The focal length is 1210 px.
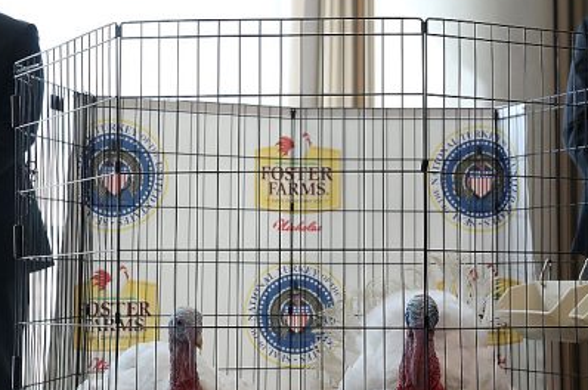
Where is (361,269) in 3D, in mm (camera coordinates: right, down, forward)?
(211, 234, 3803)

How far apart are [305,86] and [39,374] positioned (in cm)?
188

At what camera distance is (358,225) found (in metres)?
3.82

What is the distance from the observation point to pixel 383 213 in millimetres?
3641

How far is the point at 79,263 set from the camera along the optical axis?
131 inches

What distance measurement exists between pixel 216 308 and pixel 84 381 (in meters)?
0.60

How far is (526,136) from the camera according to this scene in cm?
422

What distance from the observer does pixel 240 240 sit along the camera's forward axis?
3.82 m

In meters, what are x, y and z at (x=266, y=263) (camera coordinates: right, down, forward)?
(-0.08, 0.20, 3.61)

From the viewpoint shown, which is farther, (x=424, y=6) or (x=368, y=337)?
(x=424, y=6)

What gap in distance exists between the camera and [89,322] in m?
3.30

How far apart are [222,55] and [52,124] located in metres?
1.08

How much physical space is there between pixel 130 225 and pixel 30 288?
0.36m

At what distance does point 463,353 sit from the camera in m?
3.16

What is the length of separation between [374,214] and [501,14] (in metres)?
1.41

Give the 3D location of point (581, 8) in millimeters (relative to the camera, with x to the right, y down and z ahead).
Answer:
(1246, -810, 5216)

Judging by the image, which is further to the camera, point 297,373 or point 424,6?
point 424,6

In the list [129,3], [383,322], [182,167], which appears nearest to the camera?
[383,322]

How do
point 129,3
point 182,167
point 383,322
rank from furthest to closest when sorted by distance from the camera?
point 129,3, point 182,167, point 383,322

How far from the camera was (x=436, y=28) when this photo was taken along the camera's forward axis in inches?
197

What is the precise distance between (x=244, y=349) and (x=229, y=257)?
0.97 ft

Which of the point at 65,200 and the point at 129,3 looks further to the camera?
the point at 129,3

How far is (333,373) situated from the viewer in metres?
3.75
